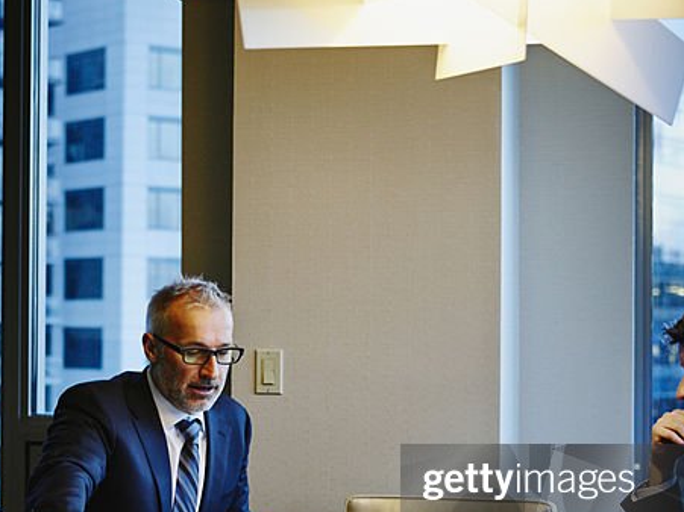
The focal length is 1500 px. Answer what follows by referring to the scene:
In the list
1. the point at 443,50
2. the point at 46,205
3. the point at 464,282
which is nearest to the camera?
the point at 443,50

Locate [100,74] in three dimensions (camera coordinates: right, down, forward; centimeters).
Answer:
(-75, -57, 467)

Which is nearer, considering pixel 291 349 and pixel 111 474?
pixel 111 474

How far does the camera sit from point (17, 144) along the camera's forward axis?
466 cm

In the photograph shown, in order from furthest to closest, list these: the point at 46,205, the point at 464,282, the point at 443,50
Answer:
the point at 46,205, the point at 464,282, the point at 443,50

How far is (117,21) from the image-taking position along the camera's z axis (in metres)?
4.66

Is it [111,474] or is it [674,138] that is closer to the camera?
[111,474]

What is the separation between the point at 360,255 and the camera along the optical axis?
4.04m

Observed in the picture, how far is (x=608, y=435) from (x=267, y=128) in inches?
51.9

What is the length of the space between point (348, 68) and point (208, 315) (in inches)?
48.8

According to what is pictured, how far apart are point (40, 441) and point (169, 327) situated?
5.48 feet

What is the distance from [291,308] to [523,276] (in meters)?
0.74

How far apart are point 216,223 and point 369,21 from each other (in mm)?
2102

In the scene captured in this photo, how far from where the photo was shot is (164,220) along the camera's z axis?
181 inches

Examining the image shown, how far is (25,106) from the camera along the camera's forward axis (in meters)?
4.68

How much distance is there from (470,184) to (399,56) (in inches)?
15.6

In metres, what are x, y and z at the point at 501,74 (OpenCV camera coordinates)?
(0.42, -0.48, 4.03)

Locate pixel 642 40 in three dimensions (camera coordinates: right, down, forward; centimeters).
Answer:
(47, -34, 239)

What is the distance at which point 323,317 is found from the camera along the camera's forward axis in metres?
4.05

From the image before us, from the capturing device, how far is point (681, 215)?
4.42 meters

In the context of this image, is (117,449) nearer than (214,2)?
Yes

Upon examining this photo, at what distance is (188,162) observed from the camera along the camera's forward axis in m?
4.47

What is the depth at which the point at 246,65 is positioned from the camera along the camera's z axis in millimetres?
4122
